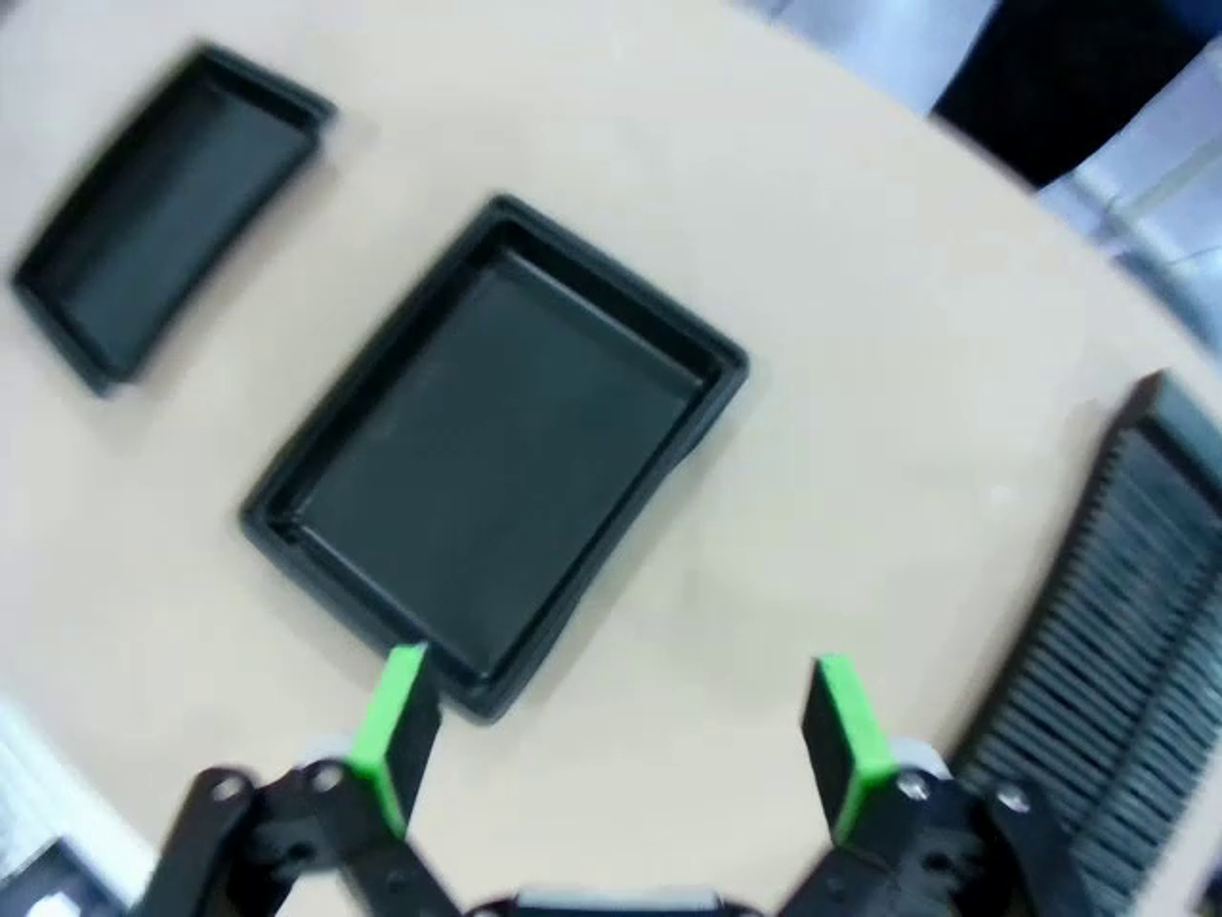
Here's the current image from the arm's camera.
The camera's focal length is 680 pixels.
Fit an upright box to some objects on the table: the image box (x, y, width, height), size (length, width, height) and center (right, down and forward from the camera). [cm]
black plastic tray: [242, 197, 505, 521], [18.6, 13.6, 2.9], [-5.0, -0.5, 28.4] cm
black plastic tray: [13, 46, 321, 348], [18.8, 14.6, 2.6], [-25.0, -14.1, 30.2] cm

